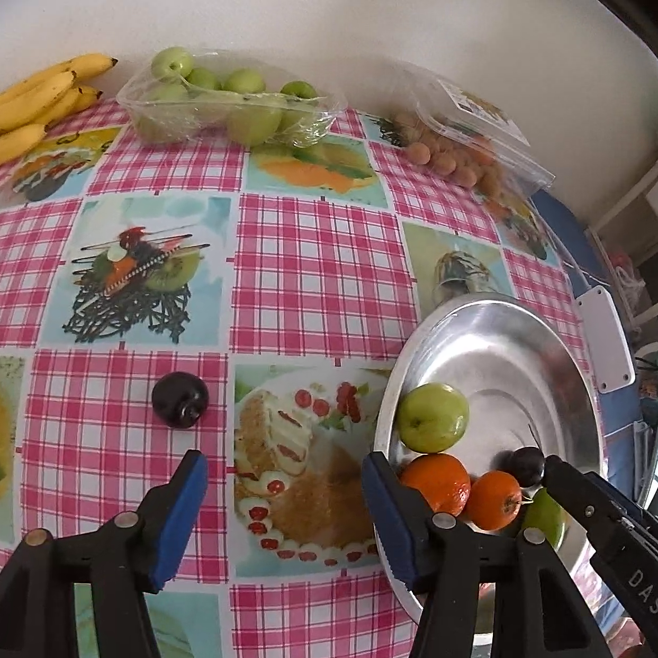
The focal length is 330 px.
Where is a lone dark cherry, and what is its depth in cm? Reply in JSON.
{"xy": [179, 399], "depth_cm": 14.4}
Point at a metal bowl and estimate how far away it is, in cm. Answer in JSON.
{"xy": [488, 327], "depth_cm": 19.3}
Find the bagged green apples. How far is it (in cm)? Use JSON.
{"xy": [222, 105], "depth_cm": 17.4}
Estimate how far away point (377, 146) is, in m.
0.266
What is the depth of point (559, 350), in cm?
18.9
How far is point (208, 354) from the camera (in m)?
0.172
